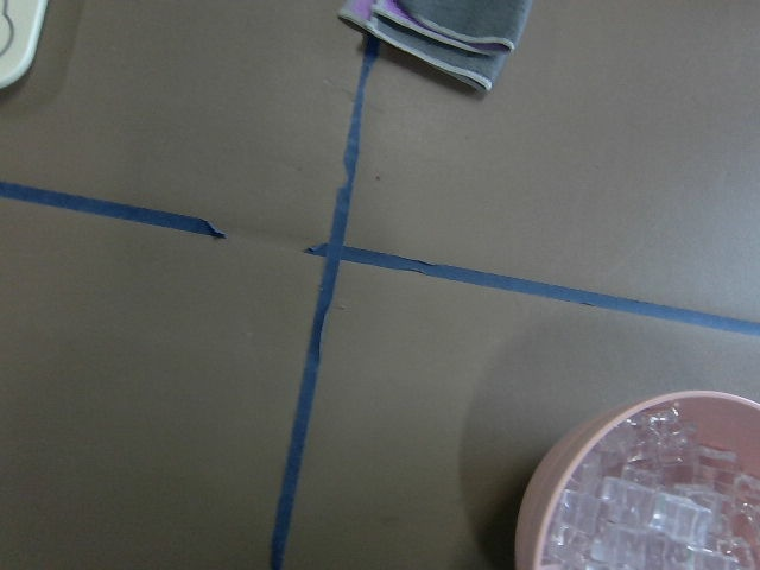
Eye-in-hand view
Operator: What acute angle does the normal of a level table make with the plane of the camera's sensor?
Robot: 79°
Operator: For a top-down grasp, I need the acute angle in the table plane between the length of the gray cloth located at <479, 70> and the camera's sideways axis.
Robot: 10°
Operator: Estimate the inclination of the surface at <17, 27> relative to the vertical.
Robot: 82°
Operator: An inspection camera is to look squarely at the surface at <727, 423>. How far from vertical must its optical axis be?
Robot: 76°
